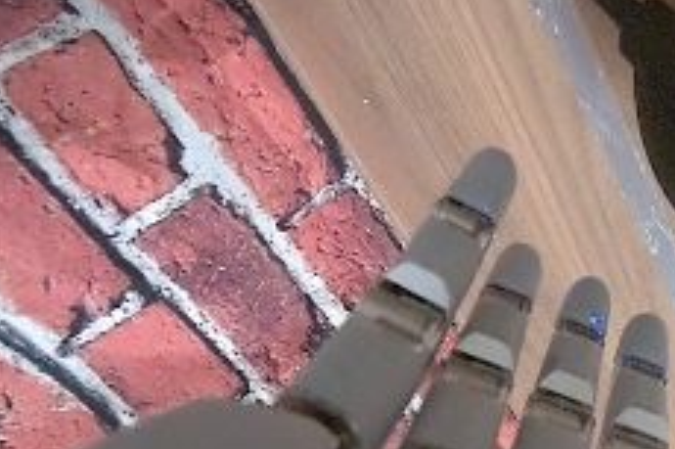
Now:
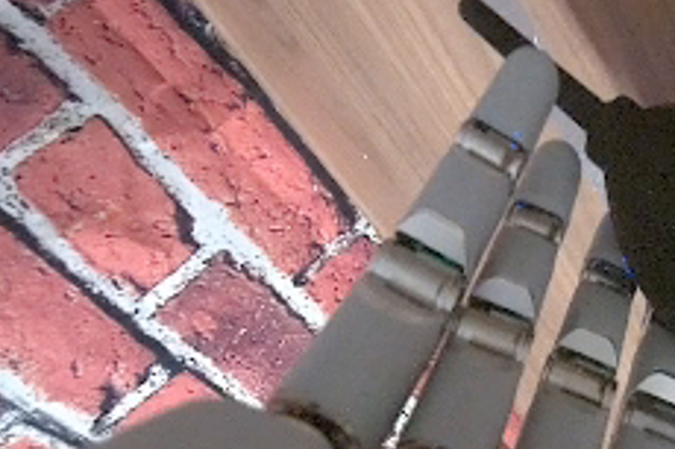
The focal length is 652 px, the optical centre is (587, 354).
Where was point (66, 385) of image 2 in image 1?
[36, 300]
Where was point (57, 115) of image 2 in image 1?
[52, 25]
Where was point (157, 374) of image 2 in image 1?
[131, 300]
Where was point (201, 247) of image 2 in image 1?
[188, 177]
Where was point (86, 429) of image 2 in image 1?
[52, 349]
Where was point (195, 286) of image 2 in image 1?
[178, 215]
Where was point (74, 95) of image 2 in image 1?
[72, 7]
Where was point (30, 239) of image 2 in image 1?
[14, 146]
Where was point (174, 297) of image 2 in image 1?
[156, 224]
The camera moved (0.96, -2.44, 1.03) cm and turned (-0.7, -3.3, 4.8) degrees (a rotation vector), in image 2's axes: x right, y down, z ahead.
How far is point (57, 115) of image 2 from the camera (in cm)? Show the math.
Same point in image 1: (52, 25)
Lens distortion: small, but non-square pixels can throw off triangulation
Estimated depth ~ 36.6 cm
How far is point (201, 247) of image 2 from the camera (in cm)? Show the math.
Same point in image 1: (188, 177)
Lens distortion: small, but non-square pixels can throw off triangulation
Estimated depth ~ 40.5 cm
